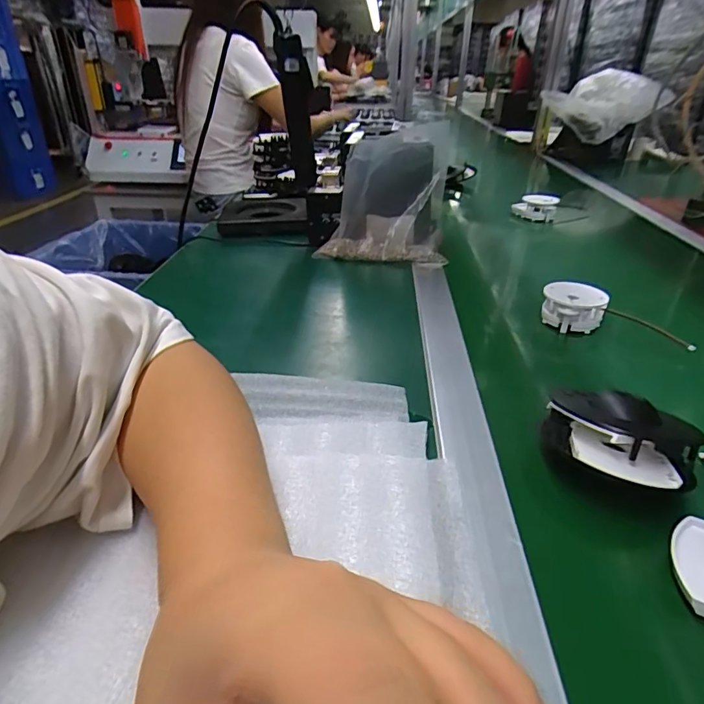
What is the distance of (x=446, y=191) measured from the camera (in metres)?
1.105

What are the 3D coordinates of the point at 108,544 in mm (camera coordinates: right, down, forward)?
(-135, 107, 270)

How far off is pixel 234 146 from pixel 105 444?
1.430 m

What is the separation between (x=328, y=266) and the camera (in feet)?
2.244

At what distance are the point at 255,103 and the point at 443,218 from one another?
0.780m

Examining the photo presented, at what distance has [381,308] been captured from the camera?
23.32 inches

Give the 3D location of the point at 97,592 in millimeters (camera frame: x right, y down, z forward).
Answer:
(-129, 122, 246)

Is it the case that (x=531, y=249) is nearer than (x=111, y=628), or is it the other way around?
(x=111, y=628)

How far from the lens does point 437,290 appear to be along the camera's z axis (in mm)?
590

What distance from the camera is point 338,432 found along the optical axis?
0.354m

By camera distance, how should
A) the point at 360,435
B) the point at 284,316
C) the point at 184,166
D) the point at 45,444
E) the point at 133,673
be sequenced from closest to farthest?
the point at 133,673, the point at 45,444, the point at 360,435, the point at 284,316, the point at 184,166

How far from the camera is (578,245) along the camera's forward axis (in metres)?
0.939

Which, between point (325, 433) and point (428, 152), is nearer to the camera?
point (325, 433)

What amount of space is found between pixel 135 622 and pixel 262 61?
156.5 cm

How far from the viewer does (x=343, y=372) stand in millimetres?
435

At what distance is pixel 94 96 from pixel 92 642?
230.6cm

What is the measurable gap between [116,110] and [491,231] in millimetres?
1984

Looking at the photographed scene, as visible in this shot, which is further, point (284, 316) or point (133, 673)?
point (284, 316)

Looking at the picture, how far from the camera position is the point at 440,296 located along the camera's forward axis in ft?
1.892

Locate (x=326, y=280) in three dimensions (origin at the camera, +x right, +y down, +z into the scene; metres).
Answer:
(-0.034, -0.096, 0.649)

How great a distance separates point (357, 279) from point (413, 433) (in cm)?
34.4

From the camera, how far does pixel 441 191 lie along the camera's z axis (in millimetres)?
1098

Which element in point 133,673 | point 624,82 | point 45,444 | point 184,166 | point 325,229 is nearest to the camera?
point 133,673
